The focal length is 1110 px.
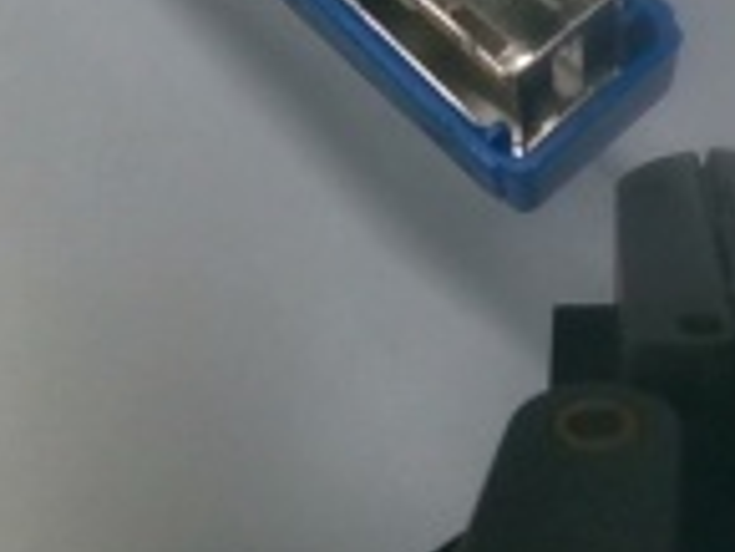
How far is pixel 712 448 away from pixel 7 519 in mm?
89

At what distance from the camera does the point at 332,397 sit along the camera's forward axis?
5.24 inches

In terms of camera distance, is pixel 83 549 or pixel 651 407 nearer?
pixel 651 407

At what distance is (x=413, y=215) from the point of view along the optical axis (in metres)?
0.14

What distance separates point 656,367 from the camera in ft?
0.25

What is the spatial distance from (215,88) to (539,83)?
0.06 m

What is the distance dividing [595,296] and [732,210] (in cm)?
4.1

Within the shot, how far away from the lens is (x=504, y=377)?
130 millimetres

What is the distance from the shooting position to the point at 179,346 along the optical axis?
13.8cm

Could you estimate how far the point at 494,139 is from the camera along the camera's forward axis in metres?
0.10

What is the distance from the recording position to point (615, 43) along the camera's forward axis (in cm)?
10.0

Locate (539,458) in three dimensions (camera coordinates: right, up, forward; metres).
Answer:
(0.011, -0.011, 0.068)

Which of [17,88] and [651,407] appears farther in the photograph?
[17,88]

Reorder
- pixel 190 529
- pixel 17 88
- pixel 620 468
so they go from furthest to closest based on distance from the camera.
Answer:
pixel 17 88 → pixel 190 529 → pixel 620 468

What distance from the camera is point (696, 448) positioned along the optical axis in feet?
0.25

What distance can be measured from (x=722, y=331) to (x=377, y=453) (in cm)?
6.2

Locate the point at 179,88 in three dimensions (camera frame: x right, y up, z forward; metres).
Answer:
(-0.023, 0.024, 0.148)

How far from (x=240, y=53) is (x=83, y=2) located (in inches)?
0.91

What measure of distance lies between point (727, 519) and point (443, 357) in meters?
0.06

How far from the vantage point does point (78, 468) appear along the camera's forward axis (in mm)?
137

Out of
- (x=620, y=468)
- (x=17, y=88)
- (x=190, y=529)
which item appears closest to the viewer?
(x=620, y=468)

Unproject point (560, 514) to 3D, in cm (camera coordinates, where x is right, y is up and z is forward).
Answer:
(1.1, -1.3, 6.3)
